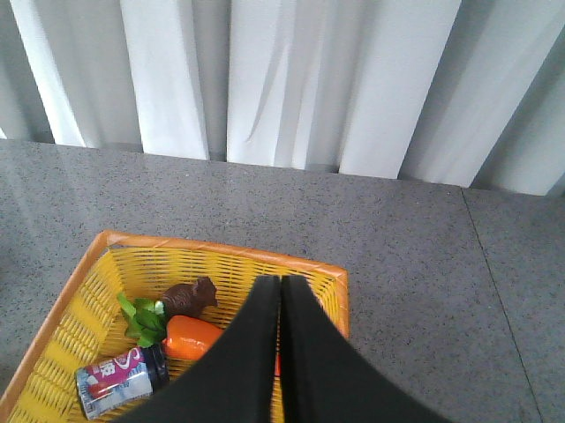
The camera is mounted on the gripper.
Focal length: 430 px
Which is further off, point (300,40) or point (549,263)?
point (549,263)
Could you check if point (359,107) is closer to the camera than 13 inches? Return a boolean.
false
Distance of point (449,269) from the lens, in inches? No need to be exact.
23 inches
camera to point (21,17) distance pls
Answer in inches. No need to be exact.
21 inches
